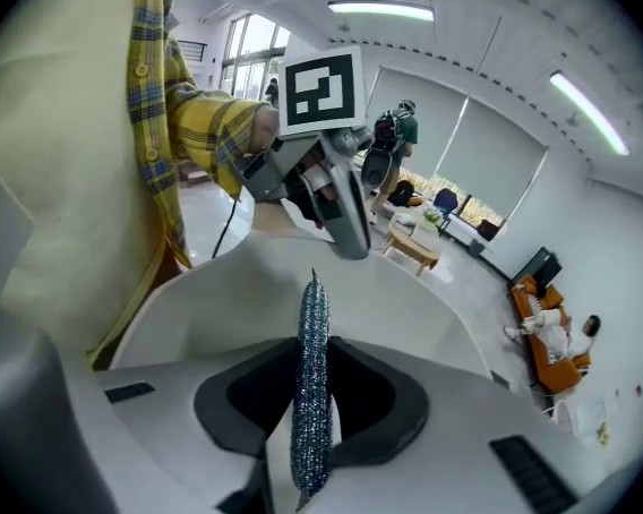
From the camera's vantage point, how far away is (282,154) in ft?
0.43

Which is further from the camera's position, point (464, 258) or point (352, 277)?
point (464, 258)

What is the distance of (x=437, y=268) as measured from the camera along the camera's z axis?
6.354 feet

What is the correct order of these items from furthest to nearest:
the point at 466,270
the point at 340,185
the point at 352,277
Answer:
the point at 466,270
the point at 352,277
the point at 340,185

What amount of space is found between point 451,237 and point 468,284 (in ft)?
4.30

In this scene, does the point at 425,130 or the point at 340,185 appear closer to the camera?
the point at 340,185

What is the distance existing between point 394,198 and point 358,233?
2.93 meters

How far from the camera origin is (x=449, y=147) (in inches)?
90.28

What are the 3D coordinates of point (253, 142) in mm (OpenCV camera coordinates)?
(-78, -132, 165)

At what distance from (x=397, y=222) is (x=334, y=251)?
1.35 metres

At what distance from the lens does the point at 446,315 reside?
0.541 ft

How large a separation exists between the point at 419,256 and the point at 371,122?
3.08 metres

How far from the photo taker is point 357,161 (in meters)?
3.26

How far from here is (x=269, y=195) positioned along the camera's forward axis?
0.581 ft

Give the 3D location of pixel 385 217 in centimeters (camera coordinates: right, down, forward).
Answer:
(103.6, -62.8, 263.7)

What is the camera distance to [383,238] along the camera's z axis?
2.13 meters

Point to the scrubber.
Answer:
(313, 382)

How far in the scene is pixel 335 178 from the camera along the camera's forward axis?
14.5 cm
